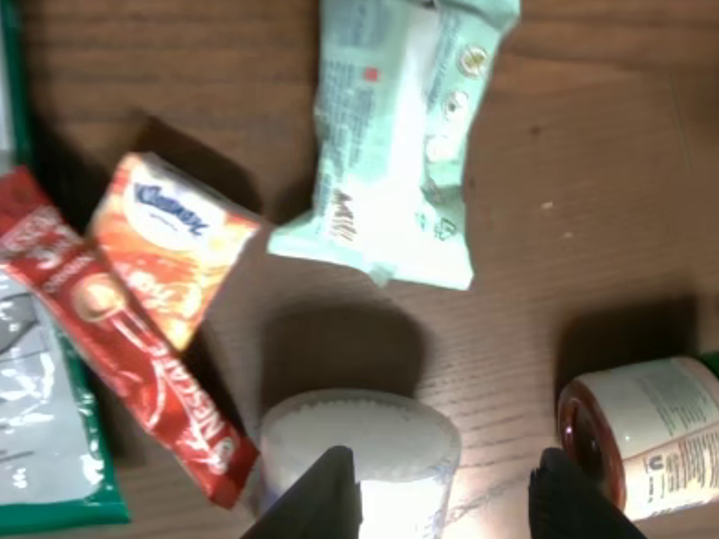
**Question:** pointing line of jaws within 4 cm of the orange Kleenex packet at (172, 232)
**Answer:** No.

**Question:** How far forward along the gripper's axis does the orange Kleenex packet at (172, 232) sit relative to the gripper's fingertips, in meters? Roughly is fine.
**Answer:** 0.13

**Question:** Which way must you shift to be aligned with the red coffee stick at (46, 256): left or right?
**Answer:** left

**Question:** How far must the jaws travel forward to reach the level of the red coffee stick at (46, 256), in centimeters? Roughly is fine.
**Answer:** 11

